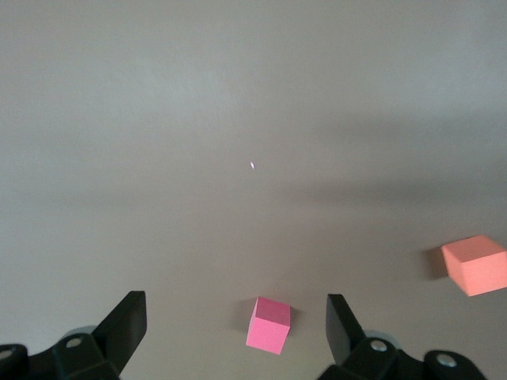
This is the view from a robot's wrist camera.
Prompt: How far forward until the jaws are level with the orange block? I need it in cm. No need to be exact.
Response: 27 centimeters.

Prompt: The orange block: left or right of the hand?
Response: Right.

